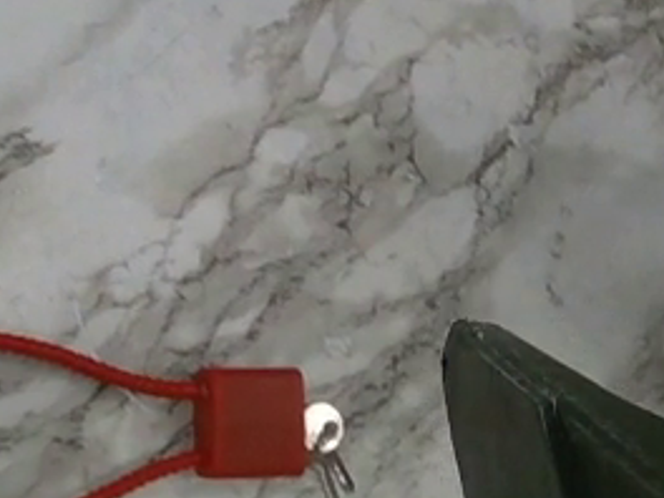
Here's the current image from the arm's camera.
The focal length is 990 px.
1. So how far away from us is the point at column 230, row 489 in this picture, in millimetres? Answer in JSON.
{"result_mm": 309}
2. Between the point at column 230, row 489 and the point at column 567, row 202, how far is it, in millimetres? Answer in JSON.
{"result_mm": 184}
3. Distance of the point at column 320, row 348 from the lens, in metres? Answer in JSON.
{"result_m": 0.336}
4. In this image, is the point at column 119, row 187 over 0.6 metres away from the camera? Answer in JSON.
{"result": false}
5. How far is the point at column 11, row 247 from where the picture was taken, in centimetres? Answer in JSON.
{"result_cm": 29.0}
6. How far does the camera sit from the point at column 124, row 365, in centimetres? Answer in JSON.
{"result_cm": 30.0}
